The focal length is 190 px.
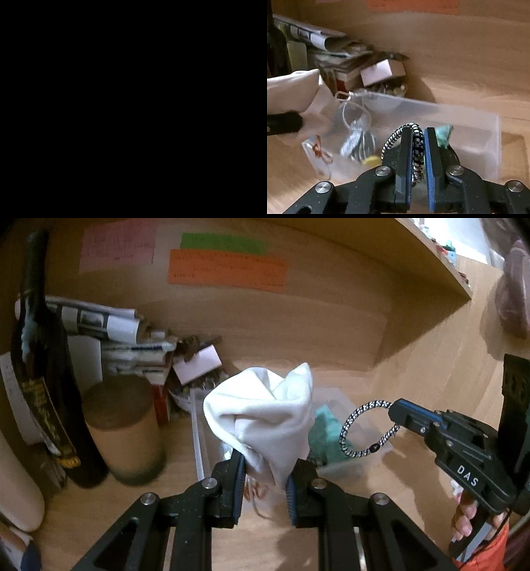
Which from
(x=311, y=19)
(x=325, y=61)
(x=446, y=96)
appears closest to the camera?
(x=325, y=61)

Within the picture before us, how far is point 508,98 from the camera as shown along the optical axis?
355 millimetres

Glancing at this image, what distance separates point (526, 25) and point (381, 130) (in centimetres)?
34.4

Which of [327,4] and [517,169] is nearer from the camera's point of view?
[517,169]

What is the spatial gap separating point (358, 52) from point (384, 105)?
126mm

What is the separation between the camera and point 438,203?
6.7 cm

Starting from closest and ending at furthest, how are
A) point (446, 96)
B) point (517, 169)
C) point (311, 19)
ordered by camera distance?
point (517, 169) < point (446, 96) < point (311, 19)

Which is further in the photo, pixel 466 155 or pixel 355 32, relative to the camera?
pixel 355 32

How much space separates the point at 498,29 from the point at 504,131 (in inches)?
7.97

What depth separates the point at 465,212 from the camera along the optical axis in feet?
0.183

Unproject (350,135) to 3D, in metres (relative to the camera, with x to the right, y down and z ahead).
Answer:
(-0.078, 0.047, 0.296)

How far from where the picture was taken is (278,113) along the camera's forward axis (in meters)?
0.161

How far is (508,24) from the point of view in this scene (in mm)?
284

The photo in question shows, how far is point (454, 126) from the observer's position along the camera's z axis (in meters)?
0.311

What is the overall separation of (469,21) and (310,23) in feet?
1.433

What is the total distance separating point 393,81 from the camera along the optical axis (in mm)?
401

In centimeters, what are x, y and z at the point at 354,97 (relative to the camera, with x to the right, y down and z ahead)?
(-8.0, -1.7, 34.0)

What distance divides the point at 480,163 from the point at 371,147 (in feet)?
0.581

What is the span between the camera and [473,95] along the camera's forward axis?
388 millimetres

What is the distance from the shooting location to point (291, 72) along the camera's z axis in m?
0.344

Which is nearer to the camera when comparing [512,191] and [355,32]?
[512,191]

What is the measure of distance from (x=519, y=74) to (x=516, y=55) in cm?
3.9

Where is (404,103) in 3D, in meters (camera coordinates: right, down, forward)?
(0.010, -0.006, 0.329)
